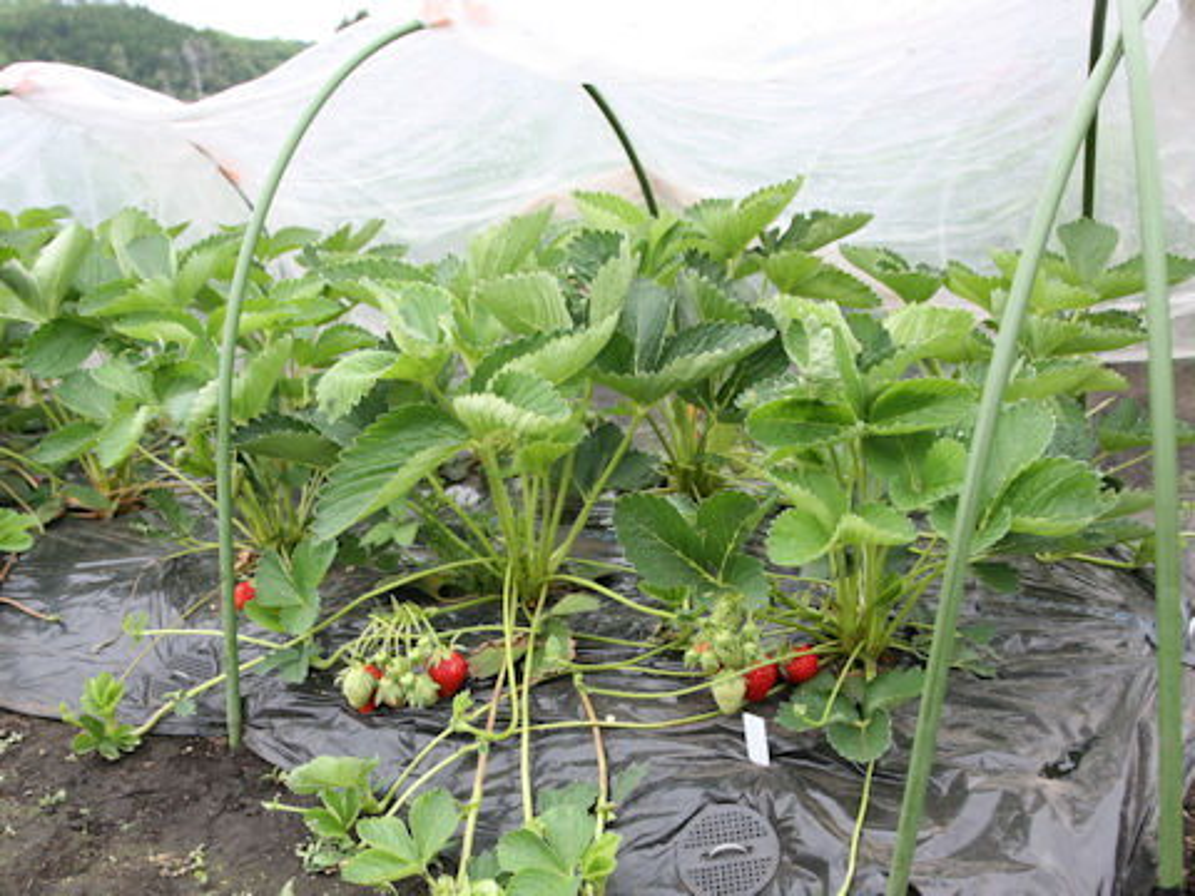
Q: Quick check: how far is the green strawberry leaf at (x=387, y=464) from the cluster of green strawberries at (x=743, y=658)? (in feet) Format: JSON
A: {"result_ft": 1.1}
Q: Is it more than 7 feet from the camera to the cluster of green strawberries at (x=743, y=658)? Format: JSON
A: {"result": false}
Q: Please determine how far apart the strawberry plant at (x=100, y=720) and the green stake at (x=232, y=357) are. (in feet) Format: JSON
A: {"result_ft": 1.3}
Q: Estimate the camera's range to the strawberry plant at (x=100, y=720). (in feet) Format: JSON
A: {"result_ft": 4.3}
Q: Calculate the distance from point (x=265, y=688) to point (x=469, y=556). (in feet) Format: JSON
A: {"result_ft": 0.8}
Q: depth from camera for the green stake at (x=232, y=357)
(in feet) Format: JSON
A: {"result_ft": 3.9}
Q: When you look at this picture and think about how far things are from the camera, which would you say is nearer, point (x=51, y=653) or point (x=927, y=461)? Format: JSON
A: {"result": "point (x=927, y=461)"}
